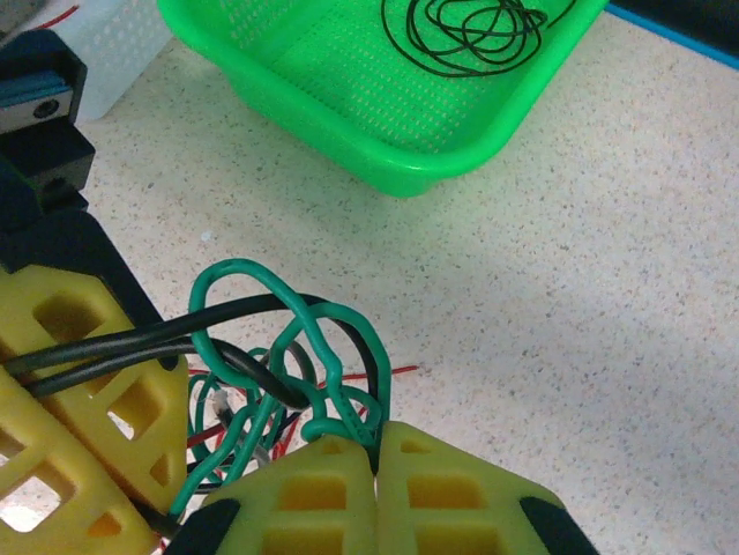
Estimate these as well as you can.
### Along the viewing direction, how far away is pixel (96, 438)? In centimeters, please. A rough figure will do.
9 centimeters

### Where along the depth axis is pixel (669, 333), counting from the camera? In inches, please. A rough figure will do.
14 inches

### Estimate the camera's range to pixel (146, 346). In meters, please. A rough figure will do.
0.09 meters

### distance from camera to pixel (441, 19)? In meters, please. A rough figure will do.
0.43 meters

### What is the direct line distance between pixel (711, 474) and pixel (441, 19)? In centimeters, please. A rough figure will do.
44 centimeters

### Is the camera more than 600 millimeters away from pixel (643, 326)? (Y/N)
N

